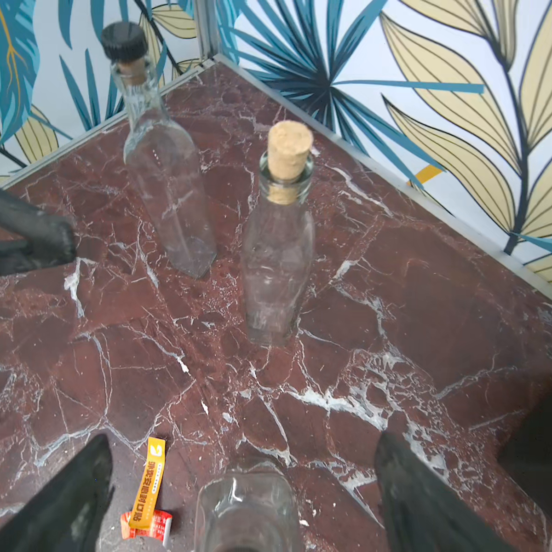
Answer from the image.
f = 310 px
The up/down move of the end effector in its own frame that lines it up with the bottle @ (162, 159) is five centimetres up.
For alignment with the bottle @ (162, 159), the direction of travel is left.
The distance between the lens and the bottle @ (162, 159) is twenty-seven centimetres.
